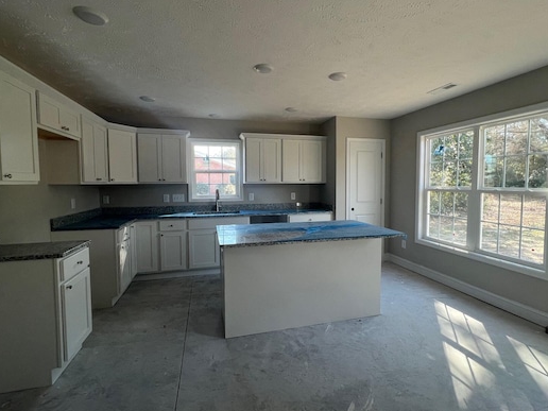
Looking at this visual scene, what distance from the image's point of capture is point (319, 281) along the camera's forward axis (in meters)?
2.64

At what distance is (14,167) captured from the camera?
198cm

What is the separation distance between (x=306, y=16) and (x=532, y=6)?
1.36 meters

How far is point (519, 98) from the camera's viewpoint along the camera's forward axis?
2606 mm

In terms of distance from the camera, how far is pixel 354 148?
4.39 metres

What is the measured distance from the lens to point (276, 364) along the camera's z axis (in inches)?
82.1

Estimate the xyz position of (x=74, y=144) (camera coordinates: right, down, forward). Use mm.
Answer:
(-2162, -667, 3008)

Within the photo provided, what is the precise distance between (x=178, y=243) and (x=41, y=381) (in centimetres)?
216

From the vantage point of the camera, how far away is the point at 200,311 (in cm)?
299

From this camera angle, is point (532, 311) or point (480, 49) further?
point (532, 311)

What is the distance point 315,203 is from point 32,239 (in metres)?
3.91

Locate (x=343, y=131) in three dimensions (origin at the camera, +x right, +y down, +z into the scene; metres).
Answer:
(1.14, -1.22, 4.33)

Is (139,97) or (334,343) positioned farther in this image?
(139,97)

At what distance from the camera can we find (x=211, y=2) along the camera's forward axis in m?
1.57

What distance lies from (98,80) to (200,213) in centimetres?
207

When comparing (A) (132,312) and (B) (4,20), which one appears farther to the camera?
(A) (132,312)

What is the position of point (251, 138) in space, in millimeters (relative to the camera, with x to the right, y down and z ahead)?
(-363, -1105, 4420)

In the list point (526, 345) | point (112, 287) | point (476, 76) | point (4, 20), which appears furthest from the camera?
point (112, 287)

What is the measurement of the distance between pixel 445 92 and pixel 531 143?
1.04 m

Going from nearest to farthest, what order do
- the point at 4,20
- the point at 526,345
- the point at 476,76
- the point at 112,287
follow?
the point at 4,20, the point at 526,345, the point at 476,76, the point at 112,287

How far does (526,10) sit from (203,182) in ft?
13.6

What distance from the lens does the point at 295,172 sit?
4622 mm

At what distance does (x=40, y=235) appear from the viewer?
9.07ft
